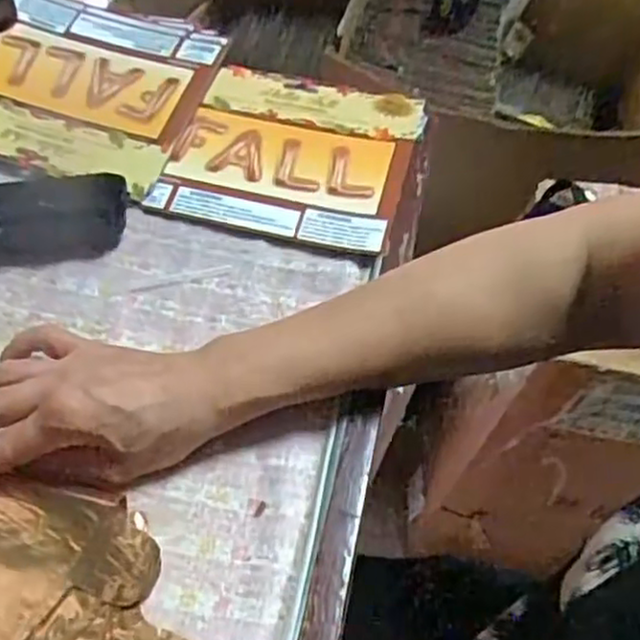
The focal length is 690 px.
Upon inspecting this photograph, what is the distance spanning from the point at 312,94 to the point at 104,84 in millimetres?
162

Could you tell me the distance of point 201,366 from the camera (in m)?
0.378

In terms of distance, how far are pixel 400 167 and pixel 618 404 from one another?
36.1cm

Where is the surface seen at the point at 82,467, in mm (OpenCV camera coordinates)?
(-133, 82, 369)

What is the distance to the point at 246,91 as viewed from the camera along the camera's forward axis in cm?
56.2

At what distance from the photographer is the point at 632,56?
4.242 feet

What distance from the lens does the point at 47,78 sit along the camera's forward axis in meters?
0.533

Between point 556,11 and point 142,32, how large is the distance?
2.918 feet

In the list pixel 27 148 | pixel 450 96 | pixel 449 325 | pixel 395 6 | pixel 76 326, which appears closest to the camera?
pixel 449 325

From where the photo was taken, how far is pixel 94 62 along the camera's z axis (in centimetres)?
54.5

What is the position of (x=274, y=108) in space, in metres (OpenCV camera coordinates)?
(-0.038, -0.163, 0.557)

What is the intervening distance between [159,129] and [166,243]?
0.325 ft

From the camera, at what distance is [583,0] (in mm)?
1235

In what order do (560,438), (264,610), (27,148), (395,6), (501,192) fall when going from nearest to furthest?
(264,610)
(27,148)
(560,438)
(501,192)
(395,6)

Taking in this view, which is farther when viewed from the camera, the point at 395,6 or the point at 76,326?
the point at 395,6

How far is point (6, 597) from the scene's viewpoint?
32.9 cm

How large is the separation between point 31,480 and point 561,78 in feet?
3.920

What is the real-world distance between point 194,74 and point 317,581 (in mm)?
395

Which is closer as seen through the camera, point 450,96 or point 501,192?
point 501,192

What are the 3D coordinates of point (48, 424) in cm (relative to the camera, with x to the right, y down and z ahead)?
(-14.2, 5.4, 34.2)

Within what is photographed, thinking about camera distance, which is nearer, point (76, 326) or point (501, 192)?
point (76, 326)

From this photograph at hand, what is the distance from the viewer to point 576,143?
89.0cm

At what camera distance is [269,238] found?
49.0 cm
